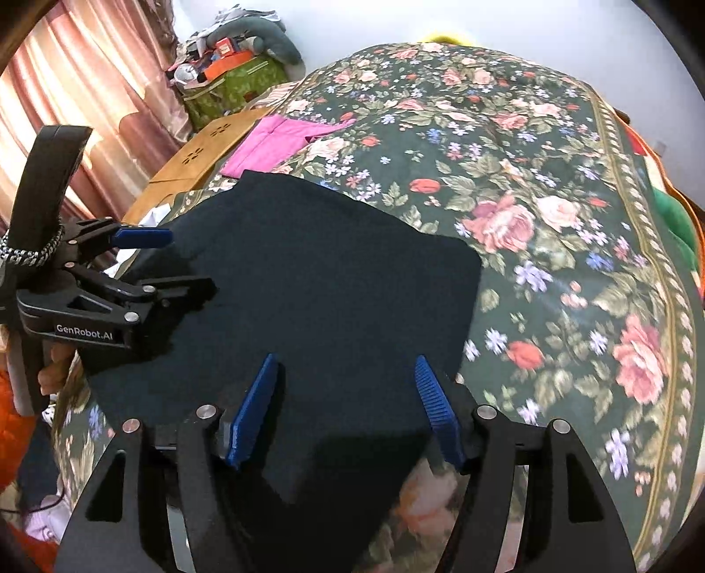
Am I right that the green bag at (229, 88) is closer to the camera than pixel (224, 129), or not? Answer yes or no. no
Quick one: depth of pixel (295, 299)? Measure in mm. roughly 143 millimeters
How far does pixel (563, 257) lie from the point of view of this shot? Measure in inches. roughly 6.2 inches
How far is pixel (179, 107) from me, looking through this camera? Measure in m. roughly 1.228 meters
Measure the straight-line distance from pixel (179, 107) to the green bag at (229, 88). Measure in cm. roughly 51.0 centimeters
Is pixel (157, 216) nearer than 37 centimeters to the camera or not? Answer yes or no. no
